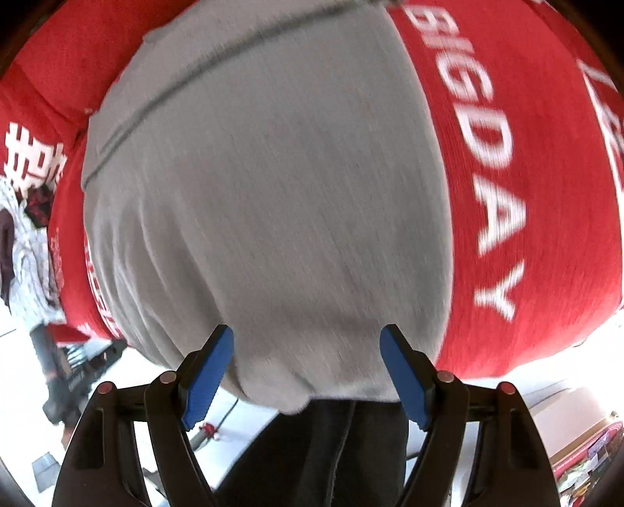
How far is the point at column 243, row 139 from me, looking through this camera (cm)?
12.4 centimetres
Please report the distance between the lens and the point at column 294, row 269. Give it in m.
0.132 metres
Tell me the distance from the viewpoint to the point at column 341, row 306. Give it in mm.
128 millimetres
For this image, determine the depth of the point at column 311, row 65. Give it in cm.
10.0 centimetres
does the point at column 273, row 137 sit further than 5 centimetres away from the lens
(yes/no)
yes
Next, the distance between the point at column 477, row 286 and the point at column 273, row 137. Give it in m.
0.135 metres
